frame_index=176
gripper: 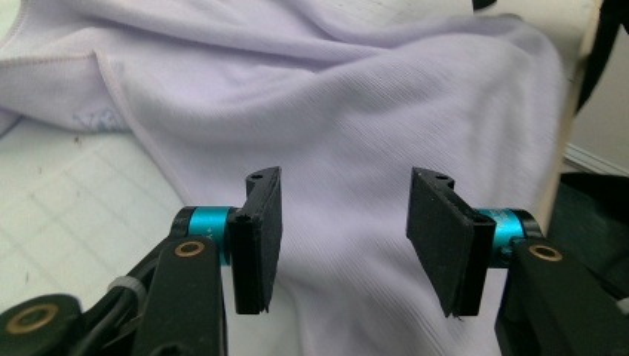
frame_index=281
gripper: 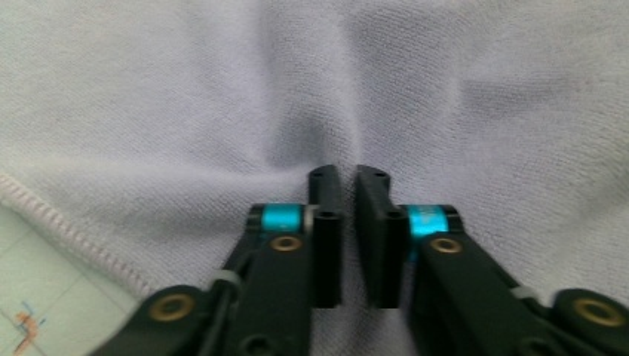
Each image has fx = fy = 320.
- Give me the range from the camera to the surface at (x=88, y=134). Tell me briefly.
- Roughly 0.101 m from the viewpoint.
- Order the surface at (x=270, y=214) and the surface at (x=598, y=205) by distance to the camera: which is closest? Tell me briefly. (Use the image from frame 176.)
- The surface at (x=270, y=214), by the look of it.
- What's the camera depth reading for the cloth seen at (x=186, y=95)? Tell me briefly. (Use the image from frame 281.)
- Somewhere near 0.122 m.
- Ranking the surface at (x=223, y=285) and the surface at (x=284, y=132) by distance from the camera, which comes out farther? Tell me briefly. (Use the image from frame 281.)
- The surface at (x=284, y=132), I'd say.
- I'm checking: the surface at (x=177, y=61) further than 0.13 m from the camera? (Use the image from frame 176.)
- yes
